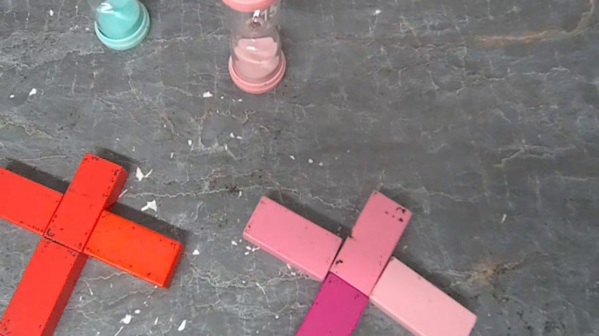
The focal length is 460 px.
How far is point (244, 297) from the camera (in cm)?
30.0
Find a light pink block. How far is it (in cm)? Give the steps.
Position in the image: (282, 232)
Edge pixels: (251, 216), (332, 261)
Size in pixels = √((332 − 251)² + (261 − 216)²) = 93 px
Actual size ≈ 5.9 cm
Distance = focal length × actual size / size in pixels = 460 × 5.9 / 93 = 29.2 cm
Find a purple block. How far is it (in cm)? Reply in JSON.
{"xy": [332, 320], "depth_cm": 28.1}
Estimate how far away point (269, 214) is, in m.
0.303
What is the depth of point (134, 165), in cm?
33.3
